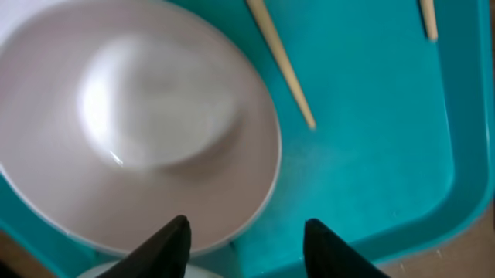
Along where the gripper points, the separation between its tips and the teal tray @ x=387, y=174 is three inches.
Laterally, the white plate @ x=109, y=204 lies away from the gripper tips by three inches to the left.
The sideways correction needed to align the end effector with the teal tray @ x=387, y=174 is four inches to the right.
